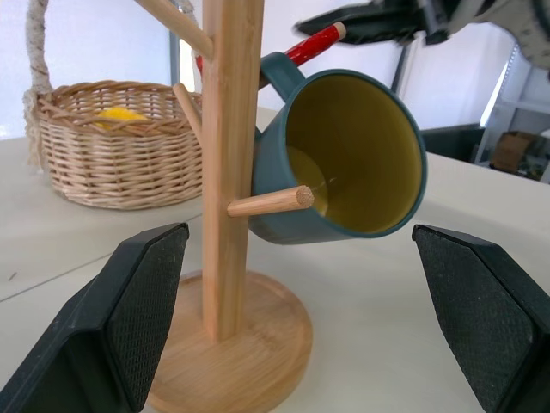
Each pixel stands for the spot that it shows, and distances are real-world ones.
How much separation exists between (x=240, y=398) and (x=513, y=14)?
1.032 ft

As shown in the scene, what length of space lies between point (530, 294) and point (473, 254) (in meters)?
0.014

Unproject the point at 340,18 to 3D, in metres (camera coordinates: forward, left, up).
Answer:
(0.251, -0.049, 0.141)

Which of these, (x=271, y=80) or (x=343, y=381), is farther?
(x=343, y=381)

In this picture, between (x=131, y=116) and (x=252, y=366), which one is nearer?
(x=252, y=366)

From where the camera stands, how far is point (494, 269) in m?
0.069

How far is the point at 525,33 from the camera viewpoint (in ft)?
0.812

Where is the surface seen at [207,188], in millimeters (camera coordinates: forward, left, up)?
(182, 36, 10)

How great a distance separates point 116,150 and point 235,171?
23.0cm

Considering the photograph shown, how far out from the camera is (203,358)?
21.4 cm

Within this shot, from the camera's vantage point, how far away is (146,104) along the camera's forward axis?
0.497m

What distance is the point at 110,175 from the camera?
1.191 feet

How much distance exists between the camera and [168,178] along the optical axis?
0.387 meters

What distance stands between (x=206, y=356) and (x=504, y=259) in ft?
0.627

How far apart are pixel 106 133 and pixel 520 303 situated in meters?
0.365

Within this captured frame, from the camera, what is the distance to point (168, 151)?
14.75 inches

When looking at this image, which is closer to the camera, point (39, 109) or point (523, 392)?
point (523, 392)

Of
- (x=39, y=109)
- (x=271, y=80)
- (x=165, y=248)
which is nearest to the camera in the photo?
(x=165, y=248)

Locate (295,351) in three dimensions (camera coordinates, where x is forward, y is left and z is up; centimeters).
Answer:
(22.5, -1.3, -9.6)

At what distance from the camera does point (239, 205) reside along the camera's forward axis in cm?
17.1

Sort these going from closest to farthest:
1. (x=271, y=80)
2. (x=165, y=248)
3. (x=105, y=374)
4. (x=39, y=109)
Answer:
1. (x=105, y=374)
2. (x=165, y=248)
3. (x=271, y=80)
4. (x=39, y=109)

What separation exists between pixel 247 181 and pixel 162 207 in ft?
0.791

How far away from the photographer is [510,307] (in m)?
0.063
